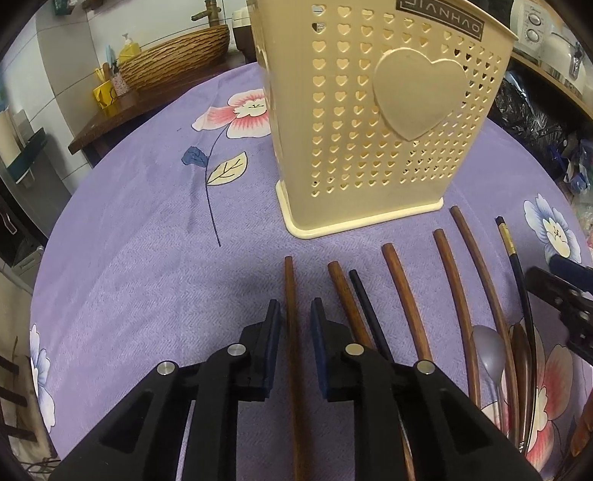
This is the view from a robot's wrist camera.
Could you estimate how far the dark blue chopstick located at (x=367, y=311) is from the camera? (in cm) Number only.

12.1

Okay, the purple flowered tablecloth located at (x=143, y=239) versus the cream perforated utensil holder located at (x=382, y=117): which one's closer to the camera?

cream perforated utensil holder

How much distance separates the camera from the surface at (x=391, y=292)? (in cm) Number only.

12.9

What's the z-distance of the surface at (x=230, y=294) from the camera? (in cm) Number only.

13.2

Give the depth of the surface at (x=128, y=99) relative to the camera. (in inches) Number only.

19.8

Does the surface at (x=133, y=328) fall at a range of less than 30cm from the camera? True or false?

true

